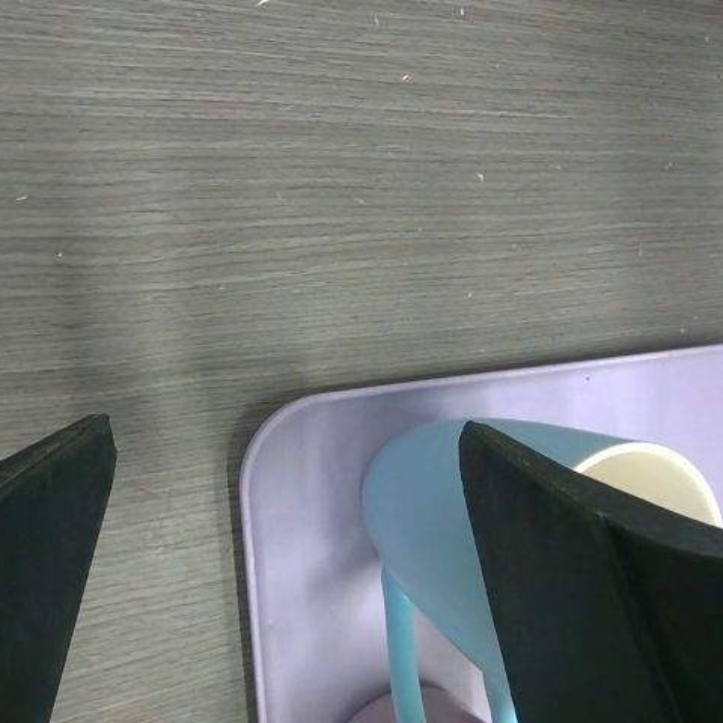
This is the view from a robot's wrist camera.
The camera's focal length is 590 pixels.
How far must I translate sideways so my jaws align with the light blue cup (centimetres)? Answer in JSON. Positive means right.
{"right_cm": 4.3}
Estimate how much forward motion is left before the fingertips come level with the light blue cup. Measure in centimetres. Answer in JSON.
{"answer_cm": 1.3}
